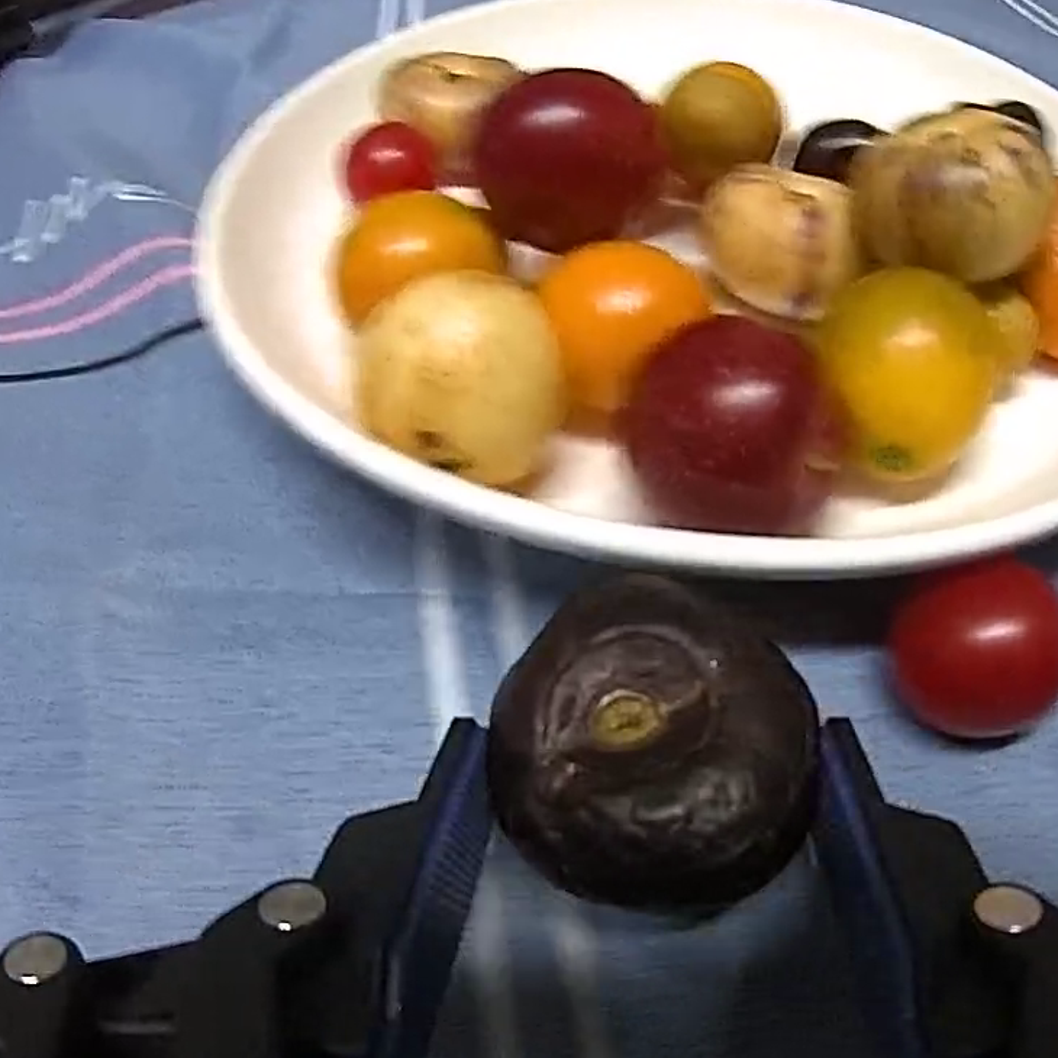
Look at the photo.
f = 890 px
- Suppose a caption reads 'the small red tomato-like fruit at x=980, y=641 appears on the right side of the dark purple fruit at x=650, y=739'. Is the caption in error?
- No
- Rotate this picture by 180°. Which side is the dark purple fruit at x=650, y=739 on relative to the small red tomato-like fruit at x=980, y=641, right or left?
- Right
